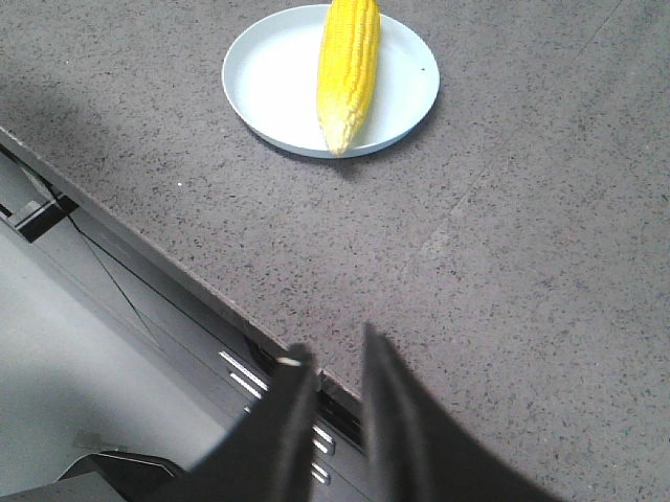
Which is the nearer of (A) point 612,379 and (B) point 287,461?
(B) point 287,461

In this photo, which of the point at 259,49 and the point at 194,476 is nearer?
the point at 194,476

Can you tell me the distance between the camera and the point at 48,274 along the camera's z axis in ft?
4.379

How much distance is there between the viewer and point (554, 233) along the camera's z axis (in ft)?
1.245

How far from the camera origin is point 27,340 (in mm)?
1238

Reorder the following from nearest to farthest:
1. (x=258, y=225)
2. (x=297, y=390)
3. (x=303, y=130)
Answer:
(x=297, y=390) → (x=258, y=225) → (x=303, y=130)

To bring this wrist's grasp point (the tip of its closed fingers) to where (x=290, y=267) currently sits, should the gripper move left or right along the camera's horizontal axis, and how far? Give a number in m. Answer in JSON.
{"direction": "left", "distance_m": 0.032}

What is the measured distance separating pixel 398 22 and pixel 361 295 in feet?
0.988

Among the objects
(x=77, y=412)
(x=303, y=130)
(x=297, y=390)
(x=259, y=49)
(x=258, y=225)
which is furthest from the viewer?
(x=77, y=412)

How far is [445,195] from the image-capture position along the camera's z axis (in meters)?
0.396

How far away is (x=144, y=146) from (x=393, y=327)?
0.798ft

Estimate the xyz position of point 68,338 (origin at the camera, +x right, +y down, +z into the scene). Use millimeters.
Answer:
(-630, 238, 1246)

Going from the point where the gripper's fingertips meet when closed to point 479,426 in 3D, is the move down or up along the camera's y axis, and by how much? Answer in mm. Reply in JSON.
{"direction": "down", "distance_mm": 78}

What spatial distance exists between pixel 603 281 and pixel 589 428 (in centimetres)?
10.4

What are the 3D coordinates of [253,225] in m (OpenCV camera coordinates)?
(-0.057, -0.010, 0.376)

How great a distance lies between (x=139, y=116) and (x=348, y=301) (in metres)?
0.239

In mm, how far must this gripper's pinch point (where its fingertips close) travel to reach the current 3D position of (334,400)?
225

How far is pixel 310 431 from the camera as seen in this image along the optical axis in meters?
0.095

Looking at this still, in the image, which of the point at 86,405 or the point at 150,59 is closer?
the point at 150,59

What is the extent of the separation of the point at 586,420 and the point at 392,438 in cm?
28.2

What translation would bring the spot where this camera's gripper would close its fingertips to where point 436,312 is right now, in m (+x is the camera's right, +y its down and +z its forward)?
(0.066, 0.017, 0.226)

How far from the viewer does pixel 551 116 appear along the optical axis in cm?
44.5

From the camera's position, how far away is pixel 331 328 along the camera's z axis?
0.334 meters

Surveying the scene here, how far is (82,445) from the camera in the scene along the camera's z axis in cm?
111.5

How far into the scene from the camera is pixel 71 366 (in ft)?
3.964

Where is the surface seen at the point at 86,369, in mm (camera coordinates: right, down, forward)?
(-568, 303, 1205)

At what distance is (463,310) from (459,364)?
3.8 centimetres
